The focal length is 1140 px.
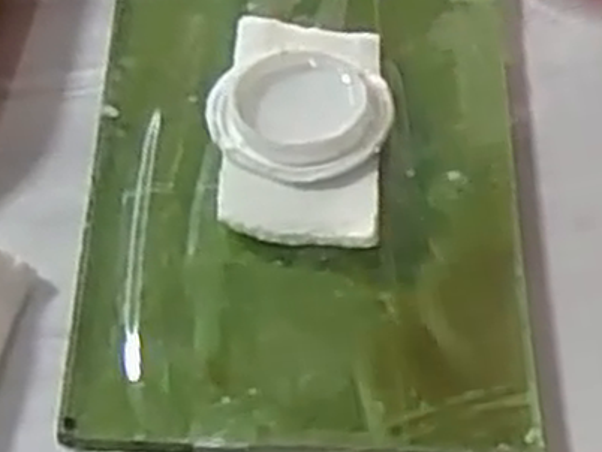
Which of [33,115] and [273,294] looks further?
[33,115]

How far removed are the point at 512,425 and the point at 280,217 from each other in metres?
0.047

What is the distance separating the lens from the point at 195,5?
8.13 inches

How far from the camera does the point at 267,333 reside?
6.28 inches

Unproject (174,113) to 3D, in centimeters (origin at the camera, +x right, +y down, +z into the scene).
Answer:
(-2.0, -1.8, 18.7)

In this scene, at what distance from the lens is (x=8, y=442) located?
6.19 inches

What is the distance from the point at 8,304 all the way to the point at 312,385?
46 mm

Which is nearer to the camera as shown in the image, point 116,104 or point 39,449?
point 39,449

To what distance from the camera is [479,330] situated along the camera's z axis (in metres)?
0.159

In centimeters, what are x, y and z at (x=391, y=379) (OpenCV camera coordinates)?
(1.2, 2.1, 15.4)

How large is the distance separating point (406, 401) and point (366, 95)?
0.174 ft

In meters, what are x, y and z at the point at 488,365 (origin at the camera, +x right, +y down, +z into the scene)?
(0.026, 0.019, 0.155)

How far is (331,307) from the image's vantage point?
16.2 centimetres

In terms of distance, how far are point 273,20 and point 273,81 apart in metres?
0.018

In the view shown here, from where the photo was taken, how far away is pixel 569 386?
156 millimetres

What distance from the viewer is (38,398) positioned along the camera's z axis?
0.161m

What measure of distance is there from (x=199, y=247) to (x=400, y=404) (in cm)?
3.9

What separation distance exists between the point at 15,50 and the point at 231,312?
74mm

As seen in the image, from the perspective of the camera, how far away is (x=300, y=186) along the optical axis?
0.173 m

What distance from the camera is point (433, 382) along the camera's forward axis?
6.03 inches
